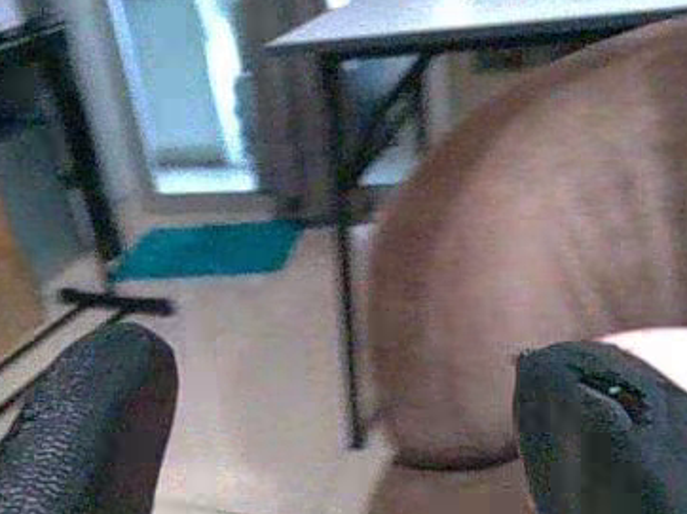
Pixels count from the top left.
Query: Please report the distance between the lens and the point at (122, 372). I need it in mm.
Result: Around 81 millimetres.
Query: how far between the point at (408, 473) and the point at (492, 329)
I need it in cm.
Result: Around 17.7 centimetres.
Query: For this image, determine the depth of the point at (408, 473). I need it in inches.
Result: Around 30.4 inches.
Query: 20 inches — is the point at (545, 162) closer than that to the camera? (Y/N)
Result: N.
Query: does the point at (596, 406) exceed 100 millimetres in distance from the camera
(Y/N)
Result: N.
